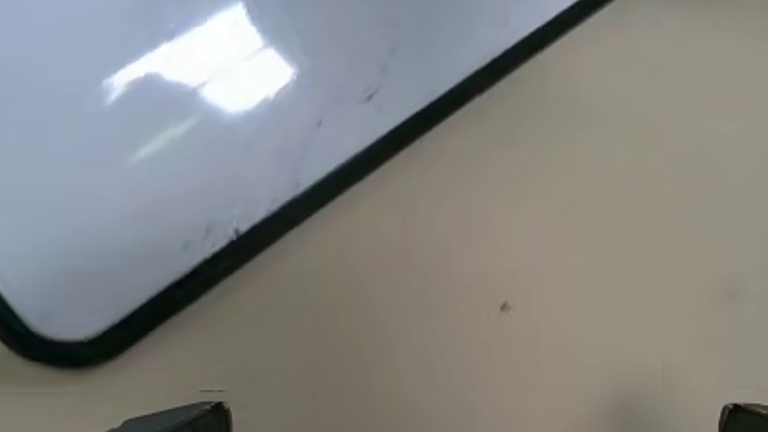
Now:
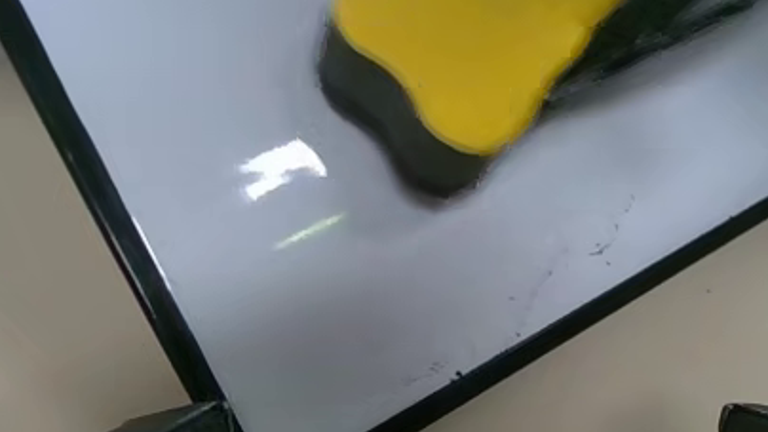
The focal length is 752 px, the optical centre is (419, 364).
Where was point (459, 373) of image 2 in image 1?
[237, 232]
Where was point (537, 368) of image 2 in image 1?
[320, 219]
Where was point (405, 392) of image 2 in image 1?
[185, 256]
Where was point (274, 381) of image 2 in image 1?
[43, 260]
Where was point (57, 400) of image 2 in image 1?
out of view
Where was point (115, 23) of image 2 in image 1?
out of view
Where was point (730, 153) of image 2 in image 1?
out of view
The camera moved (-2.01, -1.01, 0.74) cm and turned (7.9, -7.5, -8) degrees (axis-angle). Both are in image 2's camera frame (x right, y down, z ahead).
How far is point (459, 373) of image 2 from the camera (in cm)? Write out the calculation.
In image 1: (237, 232)
Lens distortion: small
Corrected for the turn = (237, 232) rotated by (-7.9, 7.5, 8) degrees = (353, 322)
Disparity in x = 353 − 459 = -106 px
Pixels from centre = 353 − 419 = -66 px
Depth = (focal length × move right − pixels from centre × move ahead) / disparity = (752 × (-2.01) − (-66) × 0.74) / (-106) = (-1511.52 − (-48.84)) / (-106) = -1462.68 / (-106) = 13.8 cm
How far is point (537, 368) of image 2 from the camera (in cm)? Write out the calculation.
In image 1: (320, 219)
Lens distortion: small
Corrected for the turn = (320, 219) rotated by (-7.9, 7.5, 8) degrees = (433, 320)
Disparity in x = 433 − 537 = -104 px
Pixels from centre = 433 − 419 = 14 px
Depth = (focal length × move right − pixels from centre × move ahead) / disparity = (752 × (-2.01) − 14 × 0.74) / (-104) = (-1511.52 − 10.36) / (-104) = -1521.88 / (-104) = 14.6 cm
